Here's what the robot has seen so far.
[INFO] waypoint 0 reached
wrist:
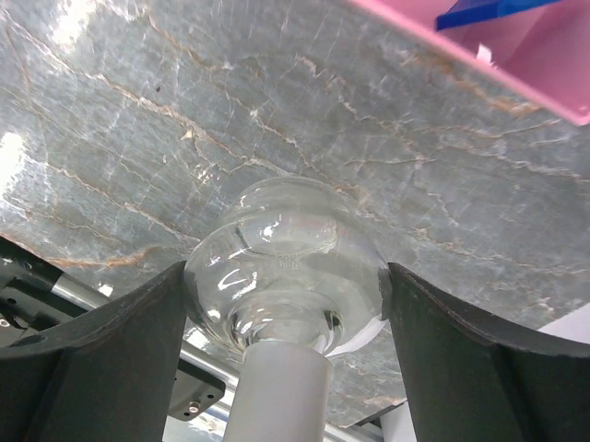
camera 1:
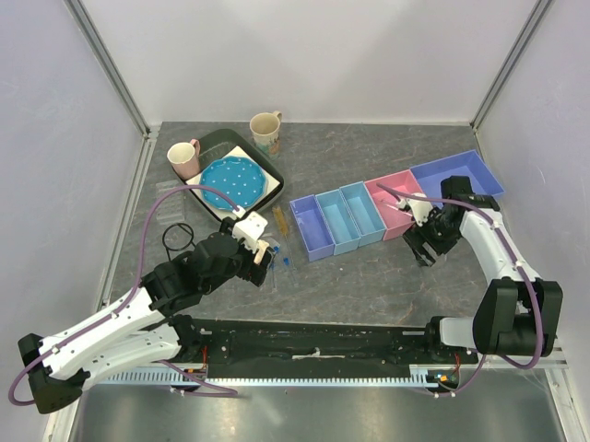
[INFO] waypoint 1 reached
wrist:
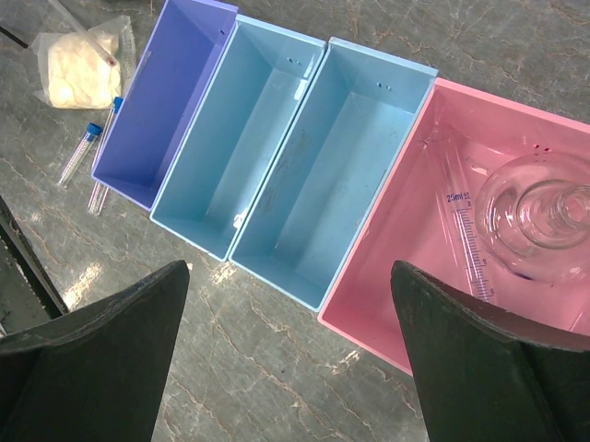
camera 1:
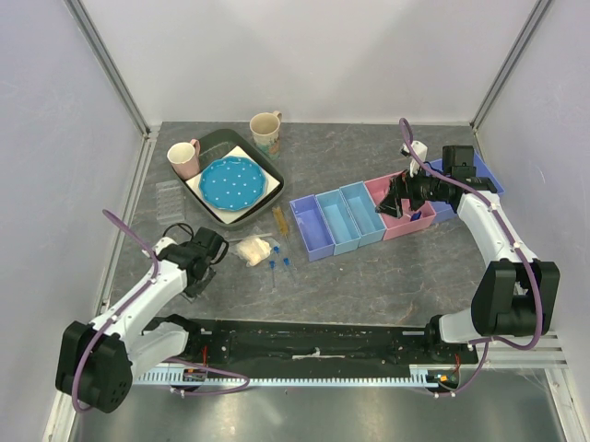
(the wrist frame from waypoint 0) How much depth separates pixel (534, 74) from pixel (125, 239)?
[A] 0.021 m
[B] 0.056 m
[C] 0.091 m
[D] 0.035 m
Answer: [C]
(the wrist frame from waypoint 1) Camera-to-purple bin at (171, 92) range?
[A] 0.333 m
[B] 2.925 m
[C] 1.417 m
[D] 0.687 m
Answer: [A]
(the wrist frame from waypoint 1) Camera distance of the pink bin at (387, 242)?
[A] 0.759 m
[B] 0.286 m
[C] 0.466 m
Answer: [B]
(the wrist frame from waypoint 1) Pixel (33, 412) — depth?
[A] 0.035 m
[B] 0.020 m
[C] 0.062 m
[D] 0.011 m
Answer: [C]
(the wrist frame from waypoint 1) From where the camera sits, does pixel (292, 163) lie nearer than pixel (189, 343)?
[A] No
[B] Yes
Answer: [B]
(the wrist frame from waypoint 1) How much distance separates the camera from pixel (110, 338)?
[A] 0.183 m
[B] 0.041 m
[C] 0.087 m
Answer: [C]
